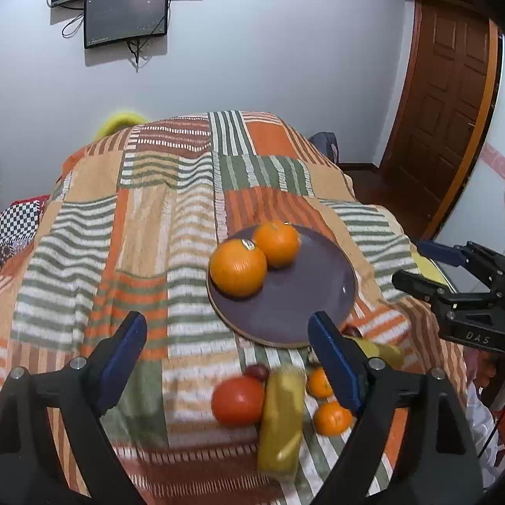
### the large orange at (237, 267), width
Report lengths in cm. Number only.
6.5

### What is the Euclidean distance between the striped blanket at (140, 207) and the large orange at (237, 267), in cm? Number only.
21.5

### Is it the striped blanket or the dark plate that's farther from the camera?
striped blanket

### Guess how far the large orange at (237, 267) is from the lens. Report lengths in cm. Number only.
25.9

